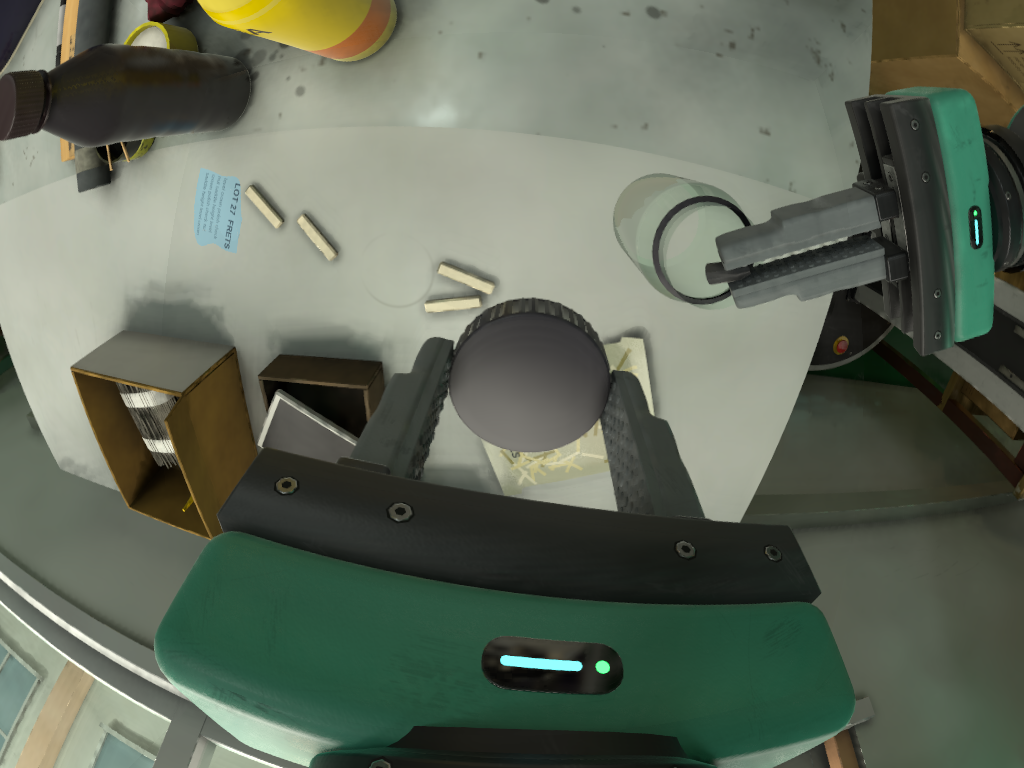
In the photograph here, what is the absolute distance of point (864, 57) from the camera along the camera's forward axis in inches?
7.92

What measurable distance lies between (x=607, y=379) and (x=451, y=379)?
54mm

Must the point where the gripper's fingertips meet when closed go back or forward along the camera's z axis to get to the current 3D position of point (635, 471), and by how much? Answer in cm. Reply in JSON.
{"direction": "back", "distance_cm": 4.7}

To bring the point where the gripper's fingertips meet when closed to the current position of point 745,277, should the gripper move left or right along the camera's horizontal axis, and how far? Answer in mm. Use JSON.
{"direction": "right", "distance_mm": 95}

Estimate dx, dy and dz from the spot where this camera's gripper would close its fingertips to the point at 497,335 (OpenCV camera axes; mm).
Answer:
(-11, -14, -18)

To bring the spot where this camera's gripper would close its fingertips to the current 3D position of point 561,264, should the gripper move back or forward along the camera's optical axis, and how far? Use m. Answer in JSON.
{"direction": "forward", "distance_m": 0.146}

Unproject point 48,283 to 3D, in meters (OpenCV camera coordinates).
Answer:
(-0.566, -0.123, 0.325)

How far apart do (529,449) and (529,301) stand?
0.185 ft

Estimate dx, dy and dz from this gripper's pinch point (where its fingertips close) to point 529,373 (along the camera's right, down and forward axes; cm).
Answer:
(0.0, -0.1, -1.1)

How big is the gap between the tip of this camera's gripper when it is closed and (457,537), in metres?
0.101

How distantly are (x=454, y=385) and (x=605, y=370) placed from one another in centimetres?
5.3

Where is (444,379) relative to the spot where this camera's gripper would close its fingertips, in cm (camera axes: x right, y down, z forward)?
(-2.8, 0.1, -2.4)

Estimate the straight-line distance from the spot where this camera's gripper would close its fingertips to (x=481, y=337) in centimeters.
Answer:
2.7

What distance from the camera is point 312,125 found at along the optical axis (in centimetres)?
26.4

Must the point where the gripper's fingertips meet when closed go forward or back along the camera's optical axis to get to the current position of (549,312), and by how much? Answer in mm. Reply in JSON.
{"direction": "back", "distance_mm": 21}

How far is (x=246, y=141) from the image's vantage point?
26.7 centimetres

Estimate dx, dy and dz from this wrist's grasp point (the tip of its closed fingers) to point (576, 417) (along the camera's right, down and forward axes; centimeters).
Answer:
(1.7, 1.5, -0.3)

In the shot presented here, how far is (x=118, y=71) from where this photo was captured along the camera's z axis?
4.92 inches

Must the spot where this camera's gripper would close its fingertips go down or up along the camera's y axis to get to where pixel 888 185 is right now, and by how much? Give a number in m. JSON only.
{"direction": "up", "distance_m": 0.080}

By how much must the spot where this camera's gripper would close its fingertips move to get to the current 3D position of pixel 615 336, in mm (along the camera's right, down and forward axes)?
(73, -34, 171)
